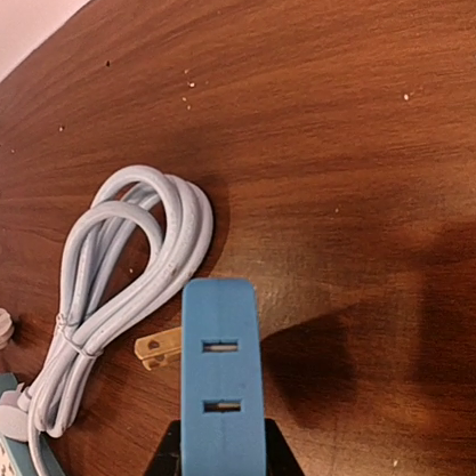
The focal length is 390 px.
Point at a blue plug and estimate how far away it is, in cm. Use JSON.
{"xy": [218, 394], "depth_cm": 7.0}
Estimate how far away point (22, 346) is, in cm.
27.3
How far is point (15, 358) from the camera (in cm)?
28.0
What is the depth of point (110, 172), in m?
0.225
